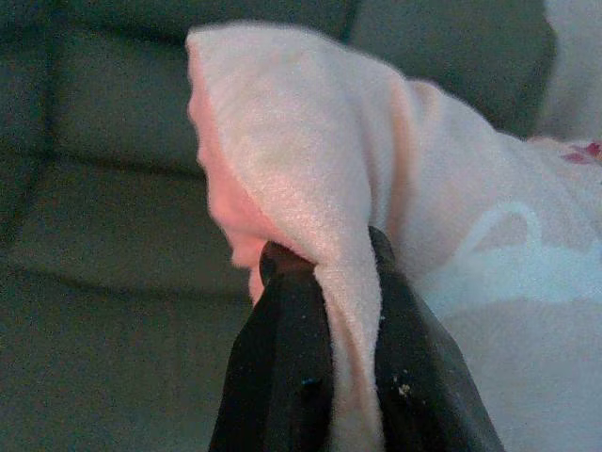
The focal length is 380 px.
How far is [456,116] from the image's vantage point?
12.6 centimetres

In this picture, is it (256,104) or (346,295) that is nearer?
(346,295)

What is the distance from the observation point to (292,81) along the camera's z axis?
0.108 m

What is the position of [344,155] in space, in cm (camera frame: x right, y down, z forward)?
(0.9, -1.6, 8.7)

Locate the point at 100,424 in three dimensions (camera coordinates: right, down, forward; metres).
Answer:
(-0.206, 0.200, 0.381)

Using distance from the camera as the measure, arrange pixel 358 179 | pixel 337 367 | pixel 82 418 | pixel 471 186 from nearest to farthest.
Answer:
1. pixel 337 367
2. pixel 358 179
3. pixel 471 186
4. pixel 82 418

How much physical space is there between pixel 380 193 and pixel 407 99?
3.7cm

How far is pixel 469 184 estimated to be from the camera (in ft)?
0.363

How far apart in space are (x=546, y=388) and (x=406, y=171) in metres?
0.065

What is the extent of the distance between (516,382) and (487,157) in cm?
6.6

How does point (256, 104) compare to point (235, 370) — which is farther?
point (256, 104)

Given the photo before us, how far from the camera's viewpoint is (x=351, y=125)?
0.102m

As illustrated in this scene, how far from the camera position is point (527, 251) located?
10.1 centimetres

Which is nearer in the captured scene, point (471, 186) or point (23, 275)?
point (471, 186)

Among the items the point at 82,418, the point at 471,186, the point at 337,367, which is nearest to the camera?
the point at 337,367

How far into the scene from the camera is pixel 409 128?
4.61 inches

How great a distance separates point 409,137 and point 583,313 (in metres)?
0.066

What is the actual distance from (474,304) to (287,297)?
55mm

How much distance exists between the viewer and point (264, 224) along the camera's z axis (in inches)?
3.25

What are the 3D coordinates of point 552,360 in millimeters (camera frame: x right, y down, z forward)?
(60, 32, 91)

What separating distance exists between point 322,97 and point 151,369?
419 mm

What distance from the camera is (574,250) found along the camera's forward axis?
102 mm

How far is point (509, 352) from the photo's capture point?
0.090 metres
